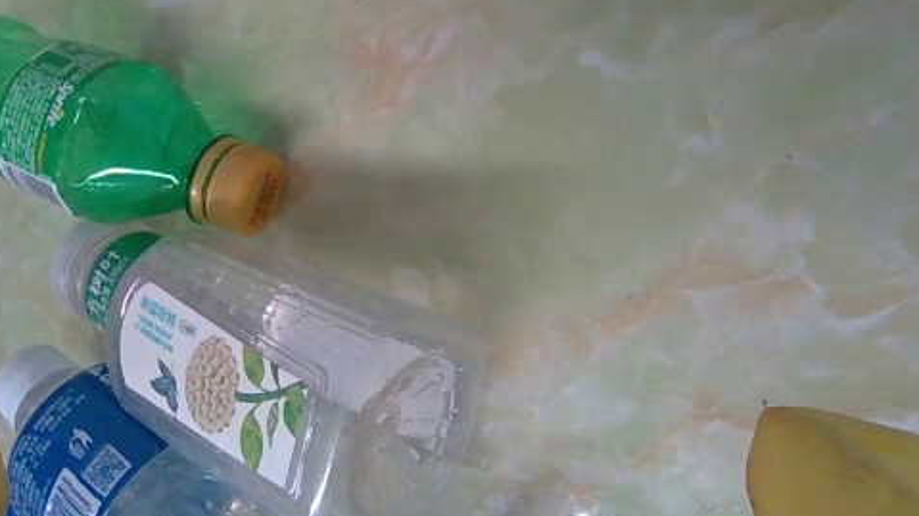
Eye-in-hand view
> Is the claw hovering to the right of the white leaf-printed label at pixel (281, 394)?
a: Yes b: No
a
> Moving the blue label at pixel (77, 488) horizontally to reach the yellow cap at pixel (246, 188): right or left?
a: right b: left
a
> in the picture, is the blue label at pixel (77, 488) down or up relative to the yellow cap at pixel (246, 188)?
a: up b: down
b
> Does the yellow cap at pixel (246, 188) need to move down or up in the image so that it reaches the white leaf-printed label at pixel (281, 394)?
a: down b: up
a
